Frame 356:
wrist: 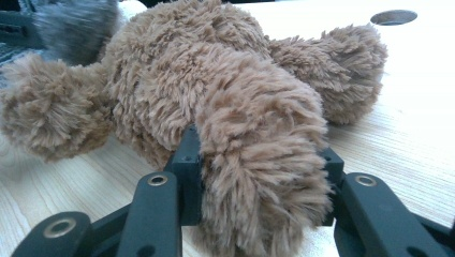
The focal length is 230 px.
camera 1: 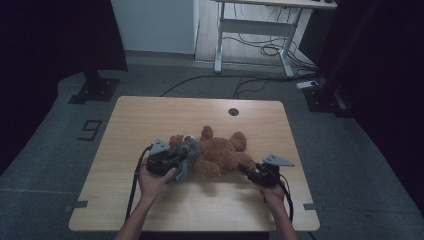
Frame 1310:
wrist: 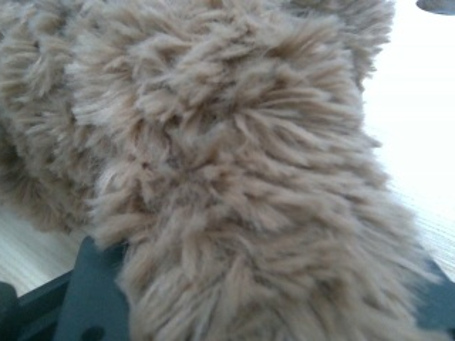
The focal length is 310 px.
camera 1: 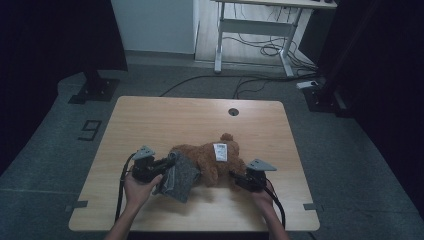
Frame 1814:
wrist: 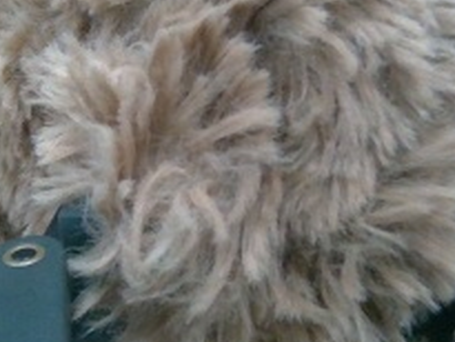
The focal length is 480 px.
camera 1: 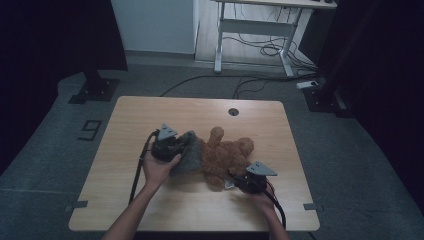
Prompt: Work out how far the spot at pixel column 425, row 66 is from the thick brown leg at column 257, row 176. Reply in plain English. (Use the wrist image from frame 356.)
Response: The direct distance between the spot at pixel column 425, row 66 and the thick brown leg at column 257, row 176 works out to 248 millimetres.

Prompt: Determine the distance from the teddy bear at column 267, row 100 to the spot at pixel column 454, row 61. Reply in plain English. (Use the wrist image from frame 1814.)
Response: The teddy bear at column 267, row 100 and the spot at pixel column 454, row 61 are 27 millimetres apart.

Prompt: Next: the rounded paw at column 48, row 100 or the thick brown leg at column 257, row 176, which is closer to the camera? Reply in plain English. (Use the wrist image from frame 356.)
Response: In the comparison between the rounded paw at column 48, row 100 and the thick brown leg at column 257, row 176, the closer to the camera is the thick brown leg.

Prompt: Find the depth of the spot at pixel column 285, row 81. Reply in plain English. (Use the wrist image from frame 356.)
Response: Measured from the camera, the spot at pixel column 285, row 81 is 81 millimetres away.

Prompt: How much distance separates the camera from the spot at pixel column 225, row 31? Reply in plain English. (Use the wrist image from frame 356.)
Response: Along the camera's viewing axis, the spot at pixel column 225, row 31 is 125 millimetres out.

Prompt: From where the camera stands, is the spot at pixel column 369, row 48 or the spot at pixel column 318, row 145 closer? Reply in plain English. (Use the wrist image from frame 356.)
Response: Depth-wise, of the spot at pixel column 369, row 48 and the spot at pixel column 318, row 145, the nearer is the spot at pixel column 318, row 145.

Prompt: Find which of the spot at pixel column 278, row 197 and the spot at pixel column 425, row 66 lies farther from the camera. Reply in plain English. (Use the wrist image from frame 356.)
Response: For the spot at pixel column 278, row 197 versus the spot at pixel column 425, row 66, the deeper object is the spot at pixel column 425, row 66.

